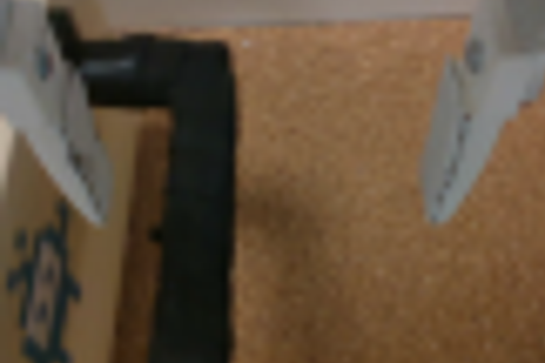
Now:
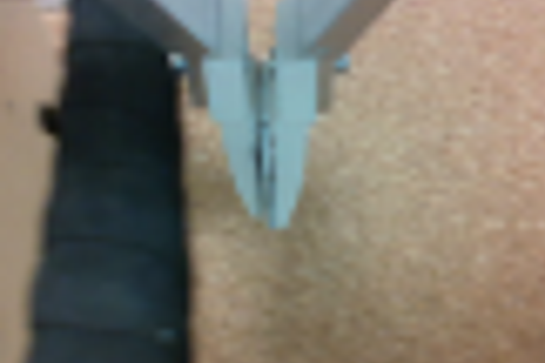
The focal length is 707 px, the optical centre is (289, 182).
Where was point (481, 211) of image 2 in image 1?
[429, 246]
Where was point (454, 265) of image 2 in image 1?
[404, 288]
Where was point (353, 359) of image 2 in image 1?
[326, 354]
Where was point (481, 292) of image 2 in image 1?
[421, 310]
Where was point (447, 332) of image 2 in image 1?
[394, 338]
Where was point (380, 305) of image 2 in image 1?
[348, 315]
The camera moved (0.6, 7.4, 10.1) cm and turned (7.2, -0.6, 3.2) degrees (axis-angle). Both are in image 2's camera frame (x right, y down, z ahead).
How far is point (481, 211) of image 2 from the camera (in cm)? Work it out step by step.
Same point in image 1: (429, 246)
Lens distortion: small
Corrected for the turn = (429, 246) rotated by (-7.2, 0.6, -3.2) degrees = (445, 329)
Shift in y = 329 - 211 = 118 px
Pixels from centre = 329 - 182 = 147 px
Depth = (focal length * move down - pixels from centre * move ahead) / shift = (707 * 7.4 - 147 * 10.1) / 118 = (5231.8 - 1484.7) / 118 = 3747.1 / 118 = 31.8 cm
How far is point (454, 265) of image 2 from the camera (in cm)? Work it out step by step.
Same point in image 1: (404, 288)
Lens distortion: small
Corrected for the turn = (404, 288) rotated by (-7.2, 0.6, -3.2) degrees = (423, 374)
Shift in y = 374 - 265 = 109 px
Pixels from centre = 374 - 182 = 192 px
Depth = (focal length * move down - pixels from centre * move ahead) / shift = (707 * 7.4 - 192 * 10.1) / 109 = (5231.8 - 1939.2) / 109 = 3292.6 / 109 = 30.2 cm
